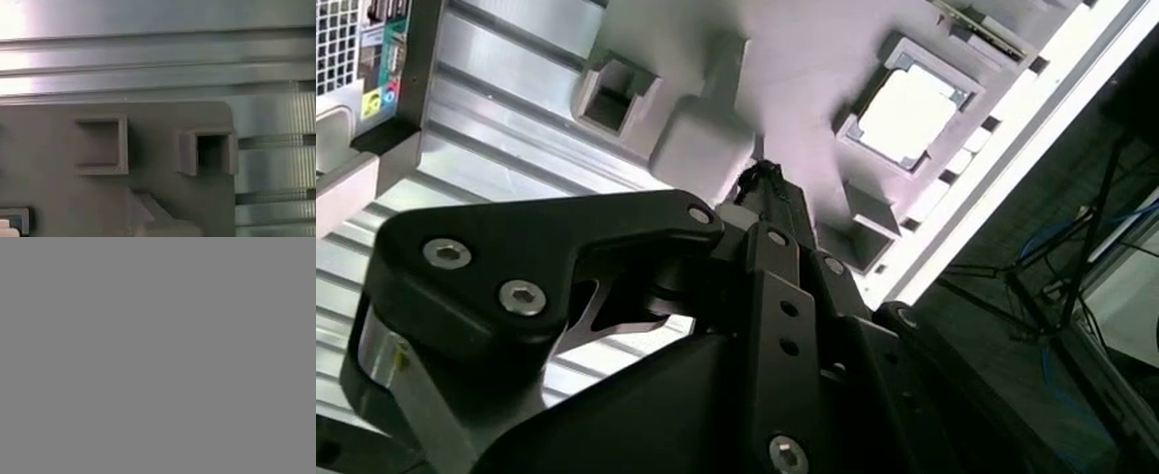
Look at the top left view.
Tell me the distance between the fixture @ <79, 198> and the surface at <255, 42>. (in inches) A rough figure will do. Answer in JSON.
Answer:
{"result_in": 7}
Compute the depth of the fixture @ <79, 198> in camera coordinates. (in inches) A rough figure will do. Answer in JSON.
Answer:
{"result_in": 12}
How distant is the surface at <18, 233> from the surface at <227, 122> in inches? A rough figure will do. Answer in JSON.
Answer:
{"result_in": 6}
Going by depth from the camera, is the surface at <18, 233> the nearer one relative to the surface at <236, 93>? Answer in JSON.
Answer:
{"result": true}
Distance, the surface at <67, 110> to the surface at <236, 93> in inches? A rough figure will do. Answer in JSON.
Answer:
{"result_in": 5}
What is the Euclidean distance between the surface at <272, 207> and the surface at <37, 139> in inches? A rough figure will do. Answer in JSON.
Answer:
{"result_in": 7}
